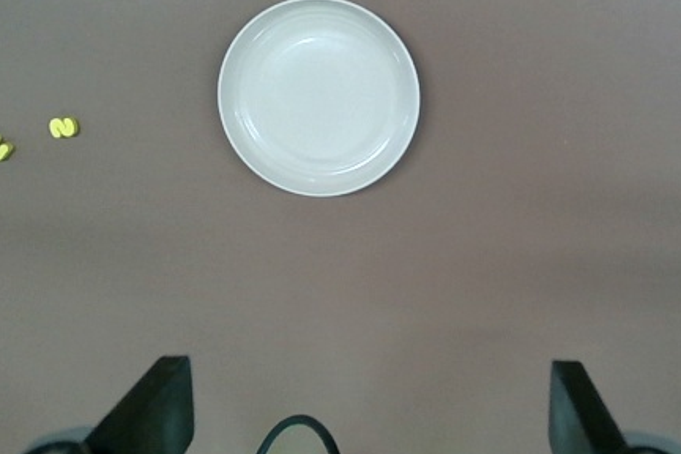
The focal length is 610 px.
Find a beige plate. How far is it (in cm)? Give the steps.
Position in the image: (319, 95)
Edge pixels: (218, 96), (420, 96)
Size in pixels = 420 - 218 = 202 px
True size ≈ 20.1 cm
Distance = focal length × true size / size in pixels = 610 × 20.1 / 202 = 60.7 cm
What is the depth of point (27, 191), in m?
0.646
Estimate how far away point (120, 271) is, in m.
0.669
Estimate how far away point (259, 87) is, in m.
0.621
